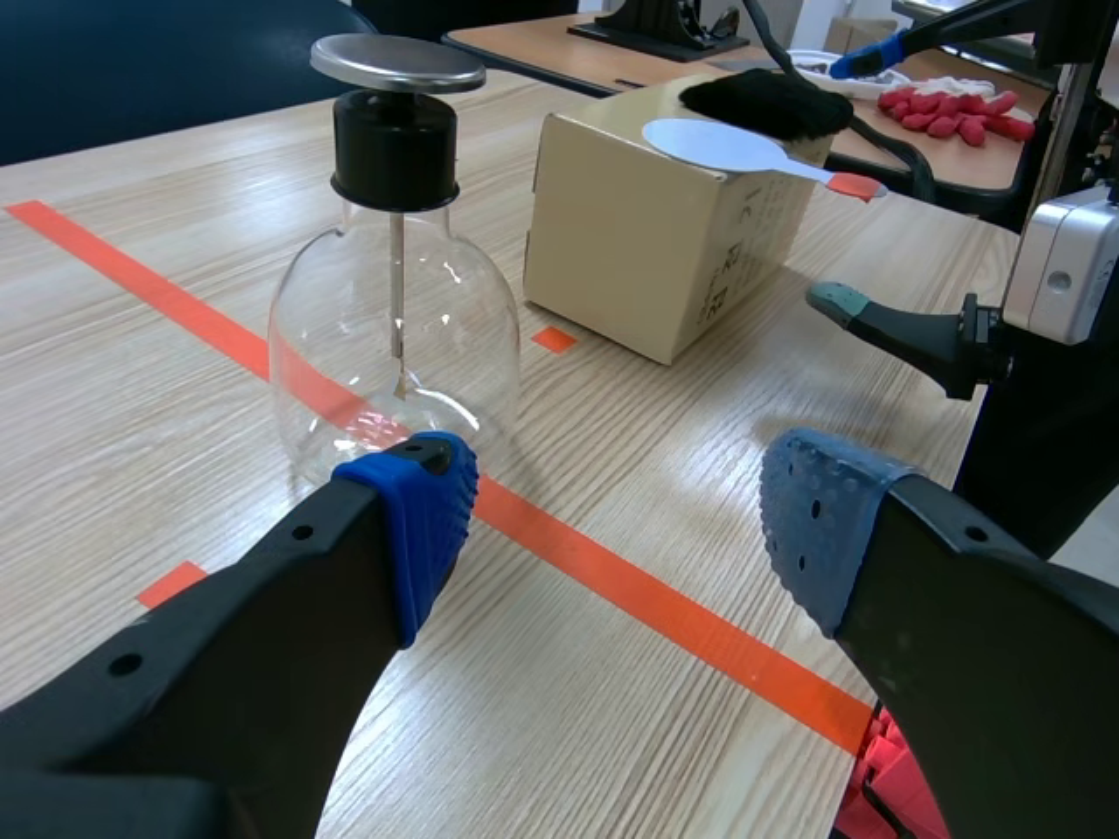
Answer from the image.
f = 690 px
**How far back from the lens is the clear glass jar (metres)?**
About 0.229 m.

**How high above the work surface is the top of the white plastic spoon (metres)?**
About 0.105 m.

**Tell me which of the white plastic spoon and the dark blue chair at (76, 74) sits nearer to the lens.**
The white plastic spoon.

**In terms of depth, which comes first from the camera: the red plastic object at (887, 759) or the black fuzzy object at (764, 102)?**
The red plastic object.

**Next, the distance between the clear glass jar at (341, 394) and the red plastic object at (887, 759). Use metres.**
About 0.204 m.

